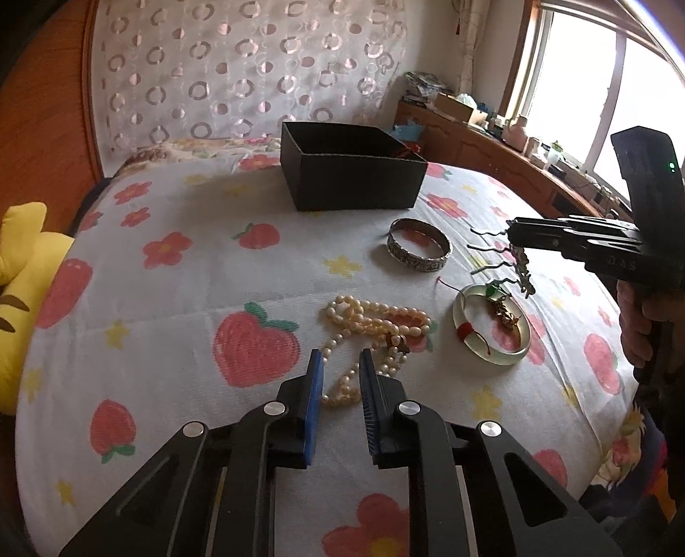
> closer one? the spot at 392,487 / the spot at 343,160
spot at 392,487
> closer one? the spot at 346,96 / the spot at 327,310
spot at 327,310
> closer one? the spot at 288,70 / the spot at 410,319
spot at 410,319
